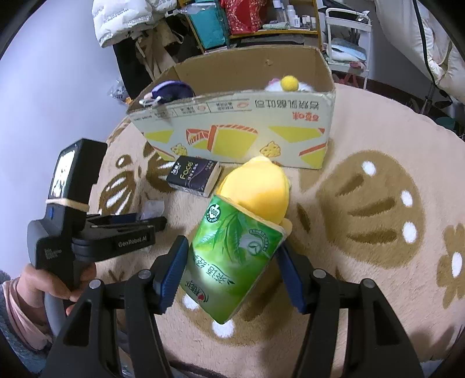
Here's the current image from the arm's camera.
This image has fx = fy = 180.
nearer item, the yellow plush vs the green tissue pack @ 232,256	The green tissue pack.
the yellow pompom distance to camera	127 mm.
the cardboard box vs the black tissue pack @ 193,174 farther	The black tissue pack.
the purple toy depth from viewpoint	163 mm.
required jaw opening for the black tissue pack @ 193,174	47 mm.
